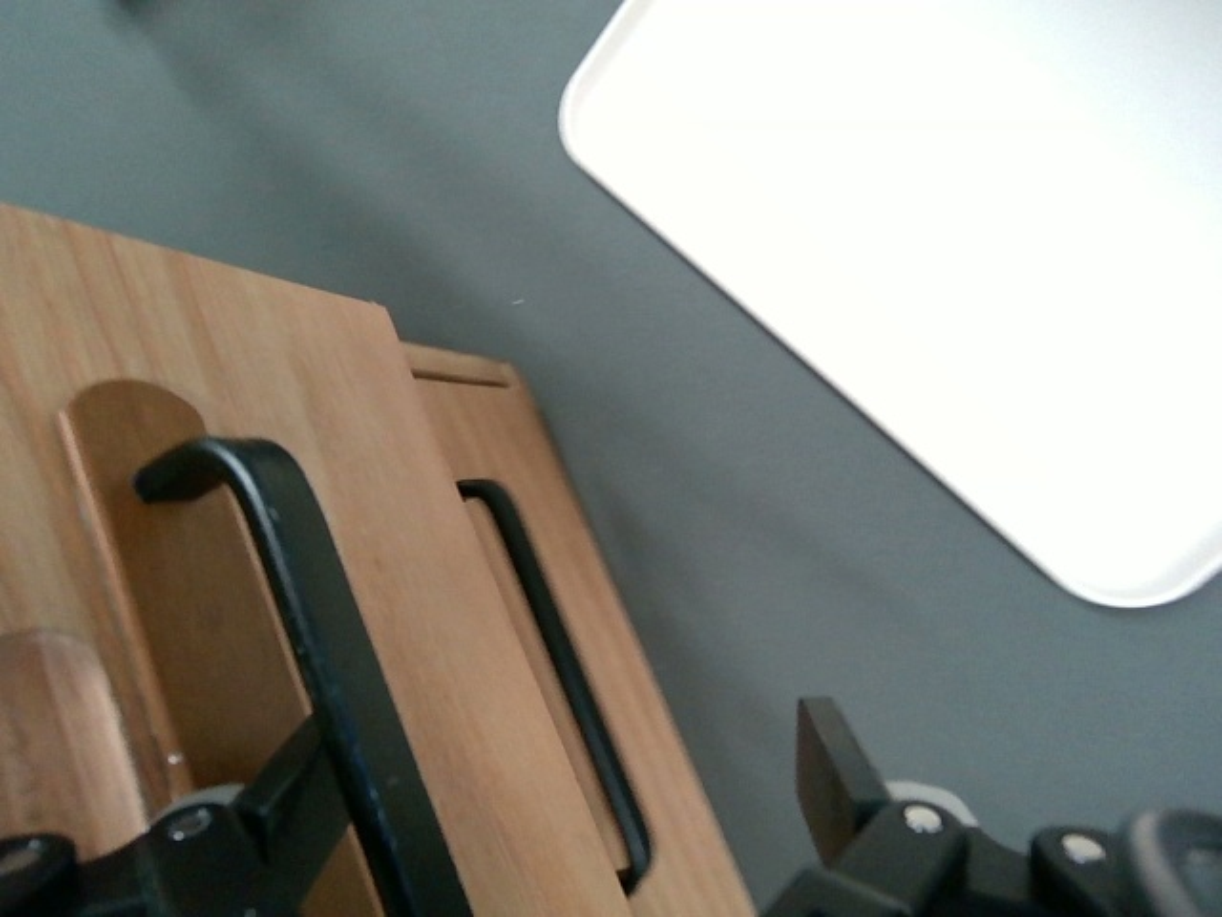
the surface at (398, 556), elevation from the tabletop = 19.7 centimeters.
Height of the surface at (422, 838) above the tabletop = 27.4 centimeters.
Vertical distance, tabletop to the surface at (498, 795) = 19.8 centimeters.
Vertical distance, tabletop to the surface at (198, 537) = 25.9 centimeters.
